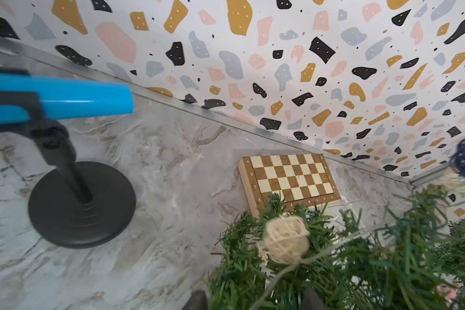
After a 30 centimetres push forward along its pointing axis, is the end effector still shy of the blue toy microphone? Answer yes or no. No
The chessboard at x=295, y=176 left of the gripper? Answer yes or no. No
distance from camera to the chessboard? About 45.6 centimetres
